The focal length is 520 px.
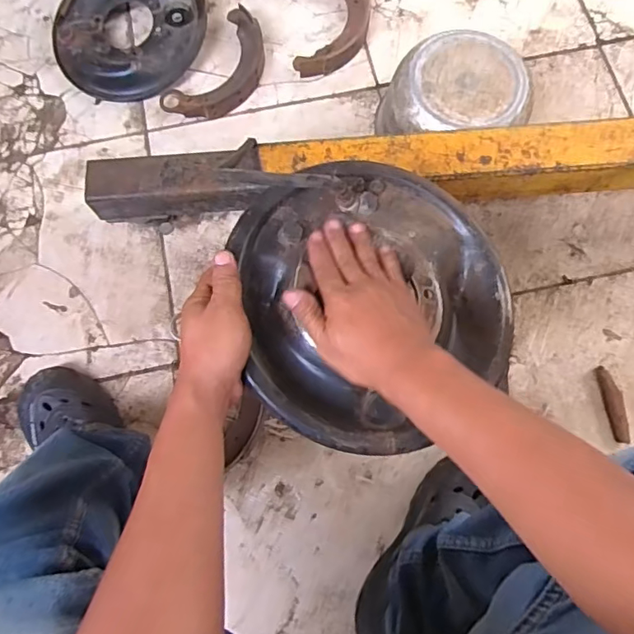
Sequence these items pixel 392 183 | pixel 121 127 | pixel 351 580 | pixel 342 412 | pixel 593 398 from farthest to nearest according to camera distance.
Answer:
pixel 121 127, pixel 593 398, pixel 351 580, pixel 392 183, pixel 342 412

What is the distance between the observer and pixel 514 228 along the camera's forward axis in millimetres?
832

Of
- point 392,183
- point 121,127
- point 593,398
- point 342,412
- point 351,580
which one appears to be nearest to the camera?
point 342,412

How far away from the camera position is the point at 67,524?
16.87 inches

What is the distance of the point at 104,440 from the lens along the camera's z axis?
622 mm

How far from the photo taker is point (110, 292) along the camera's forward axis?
784 millimetres

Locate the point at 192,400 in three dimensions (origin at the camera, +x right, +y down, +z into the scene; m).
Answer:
(-0.095, 0.062, 0.393)

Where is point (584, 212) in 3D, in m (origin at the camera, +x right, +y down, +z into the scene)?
(0.424, -0.170, 0.851)

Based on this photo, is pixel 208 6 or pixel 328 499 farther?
pixel 208 6

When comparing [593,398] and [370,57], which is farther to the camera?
[370,57]

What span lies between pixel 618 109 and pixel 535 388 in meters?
0.510

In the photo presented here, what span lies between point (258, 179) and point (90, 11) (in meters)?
0.682

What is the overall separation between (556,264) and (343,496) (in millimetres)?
476

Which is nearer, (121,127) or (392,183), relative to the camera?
(392,183)

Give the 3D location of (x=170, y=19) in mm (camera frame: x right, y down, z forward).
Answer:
(-245, -494, 838)

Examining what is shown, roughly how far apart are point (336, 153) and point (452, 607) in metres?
0.533

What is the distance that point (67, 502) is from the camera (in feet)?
1.534

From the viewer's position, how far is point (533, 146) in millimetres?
683

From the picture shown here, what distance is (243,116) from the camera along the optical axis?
87.1 centimetres

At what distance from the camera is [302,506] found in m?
0.723

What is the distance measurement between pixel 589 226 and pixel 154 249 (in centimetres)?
69.0

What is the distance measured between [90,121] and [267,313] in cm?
61.1

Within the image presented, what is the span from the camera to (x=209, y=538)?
1.129ft
